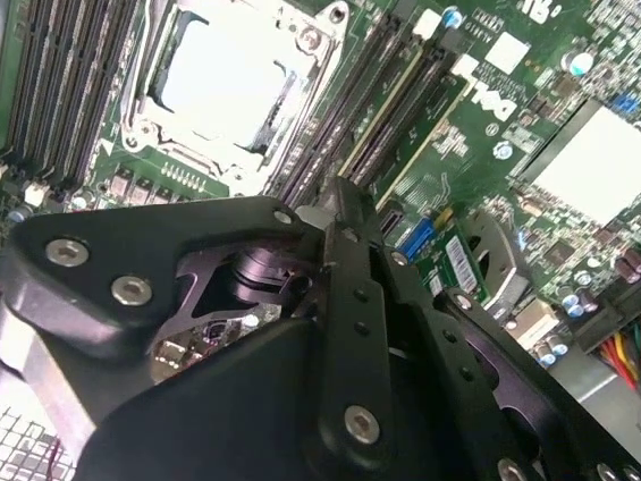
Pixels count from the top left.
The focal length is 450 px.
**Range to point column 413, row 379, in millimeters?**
91 mm or so.

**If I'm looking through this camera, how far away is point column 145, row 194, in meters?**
0.217 m or so.

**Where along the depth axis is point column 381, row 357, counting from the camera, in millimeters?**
Roughly 81 mm from the viewpoint.

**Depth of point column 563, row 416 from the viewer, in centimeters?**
Somewhere near 9.7 cm.

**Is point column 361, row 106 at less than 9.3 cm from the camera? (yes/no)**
no

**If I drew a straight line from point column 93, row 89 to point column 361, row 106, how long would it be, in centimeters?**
Around 11.6 cm, point to point.

